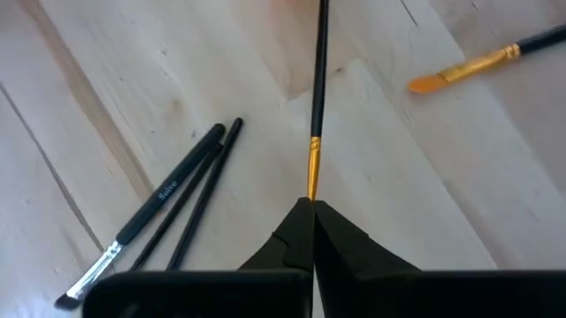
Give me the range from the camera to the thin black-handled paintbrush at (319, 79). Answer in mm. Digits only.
153
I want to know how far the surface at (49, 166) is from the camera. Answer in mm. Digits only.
161
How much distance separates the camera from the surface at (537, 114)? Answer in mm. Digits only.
147
